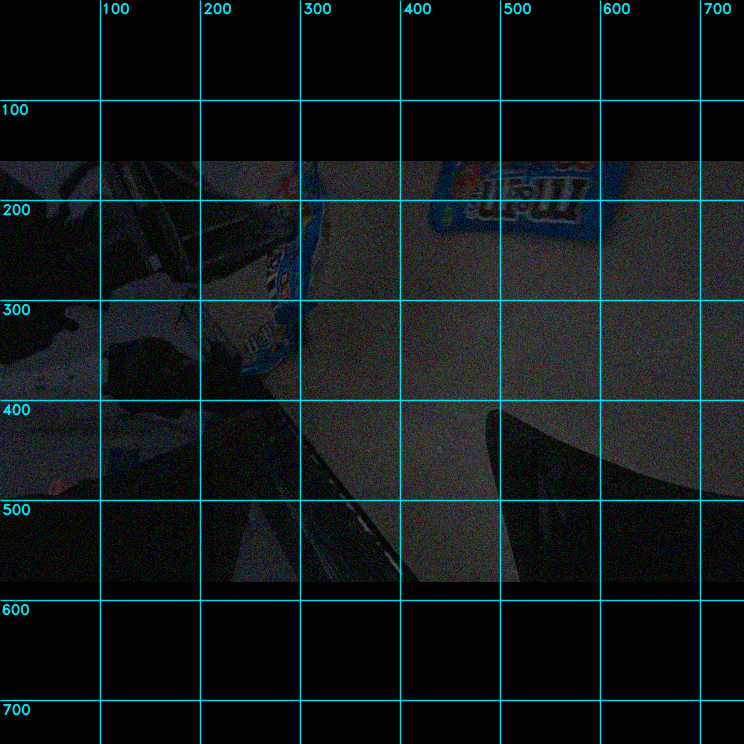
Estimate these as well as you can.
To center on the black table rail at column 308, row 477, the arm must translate left.
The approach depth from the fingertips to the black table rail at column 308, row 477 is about 88mm.
